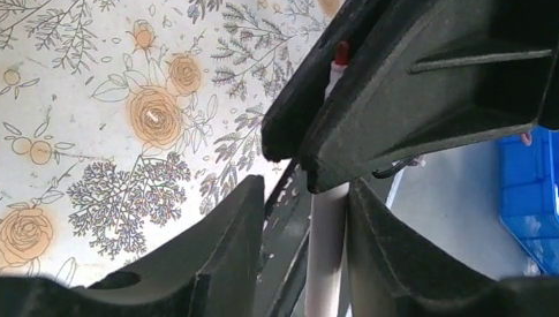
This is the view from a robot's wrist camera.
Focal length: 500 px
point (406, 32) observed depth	10.8 centimetres
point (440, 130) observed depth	13.3 centimetres
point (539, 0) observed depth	12.8 centimetres
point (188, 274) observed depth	7.7 centimetres
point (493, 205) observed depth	75.2 centimetres
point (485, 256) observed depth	69.6 centimetres
